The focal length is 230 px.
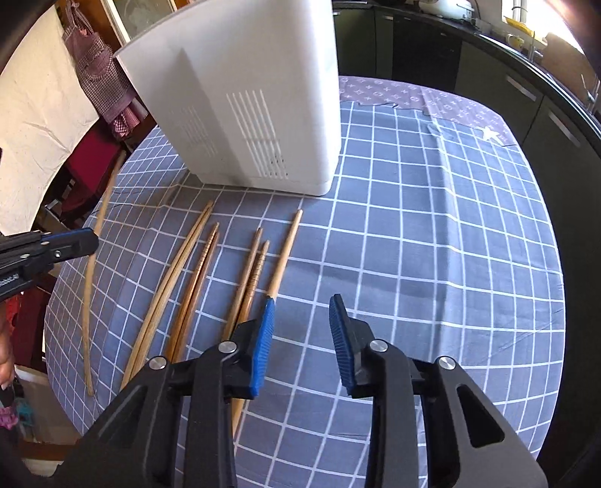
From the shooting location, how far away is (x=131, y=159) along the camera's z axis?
0.290m

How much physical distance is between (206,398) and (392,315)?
0.116m

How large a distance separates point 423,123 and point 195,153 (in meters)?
0.241

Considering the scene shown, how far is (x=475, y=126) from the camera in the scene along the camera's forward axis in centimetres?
20.3

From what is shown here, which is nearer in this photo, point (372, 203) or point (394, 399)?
point (394, 399)

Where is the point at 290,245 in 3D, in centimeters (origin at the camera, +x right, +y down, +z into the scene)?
(-0.5, -0.2, 16.4)

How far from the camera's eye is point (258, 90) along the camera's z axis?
0.101 meters

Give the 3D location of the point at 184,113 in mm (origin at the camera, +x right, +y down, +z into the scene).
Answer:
(-79, -93, 126)

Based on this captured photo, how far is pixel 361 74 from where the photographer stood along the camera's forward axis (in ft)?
4.316

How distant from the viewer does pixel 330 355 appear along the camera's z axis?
0.419 ft

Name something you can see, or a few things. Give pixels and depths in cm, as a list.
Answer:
- holder (240,94): 10.6 cm

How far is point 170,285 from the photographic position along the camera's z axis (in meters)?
0.163

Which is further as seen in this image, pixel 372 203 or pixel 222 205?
pixel 222 205

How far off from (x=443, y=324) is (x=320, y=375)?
0.083 m

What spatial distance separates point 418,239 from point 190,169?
0.205 meters

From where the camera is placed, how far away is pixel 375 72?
1285mm

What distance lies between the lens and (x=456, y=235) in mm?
146

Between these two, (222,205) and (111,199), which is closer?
(222,205)
